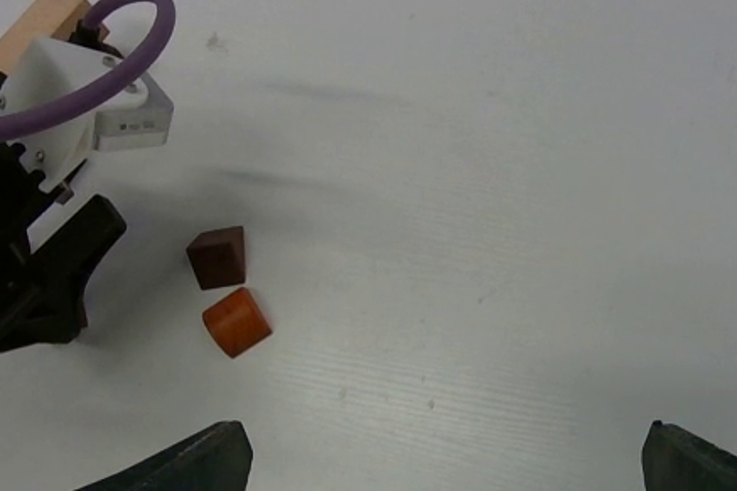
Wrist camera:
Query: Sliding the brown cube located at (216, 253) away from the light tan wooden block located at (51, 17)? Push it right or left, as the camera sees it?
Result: Right
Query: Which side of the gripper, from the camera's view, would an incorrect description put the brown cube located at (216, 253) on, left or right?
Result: Right
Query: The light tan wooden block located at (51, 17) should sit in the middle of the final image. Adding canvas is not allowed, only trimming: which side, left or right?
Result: Right
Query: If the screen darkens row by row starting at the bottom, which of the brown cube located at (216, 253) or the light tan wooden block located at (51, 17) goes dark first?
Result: The brown cube
